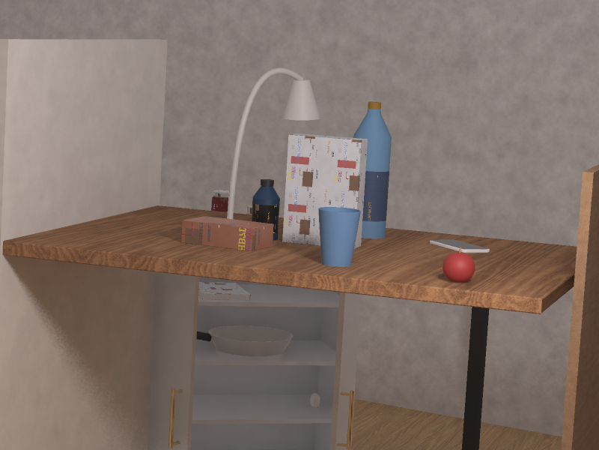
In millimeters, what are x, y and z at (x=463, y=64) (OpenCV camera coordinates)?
(595, -581, 6314)

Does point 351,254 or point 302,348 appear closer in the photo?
point 351,254

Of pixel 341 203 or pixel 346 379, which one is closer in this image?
pixel 341 203

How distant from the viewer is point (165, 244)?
12.224 ft

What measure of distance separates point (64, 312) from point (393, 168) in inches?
107.02

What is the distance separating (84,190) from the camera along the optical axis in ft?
13.085

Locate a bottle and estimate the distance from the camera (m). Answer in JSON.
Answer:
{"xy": [375, 172], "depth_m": 3.997}

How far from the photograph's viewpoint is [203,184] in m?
6.917

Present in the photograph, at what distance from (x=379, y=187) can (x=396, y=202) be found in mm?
2494

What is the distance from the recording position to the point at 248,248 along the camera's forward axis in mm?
3696

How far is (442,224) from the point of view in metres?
6.407

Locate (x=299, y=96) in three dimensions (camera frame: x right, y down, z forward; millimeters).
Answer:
(-1, -299, 4058)

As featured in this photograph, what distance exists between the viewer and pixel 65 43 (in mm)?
3824

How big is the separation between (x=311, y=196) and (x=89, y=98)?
0.569 m

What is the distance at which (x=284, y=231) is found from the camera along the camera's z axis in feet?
12.664

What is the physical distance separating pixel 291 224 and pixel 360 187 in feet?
0.570

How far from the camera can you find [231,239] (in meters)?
3.711
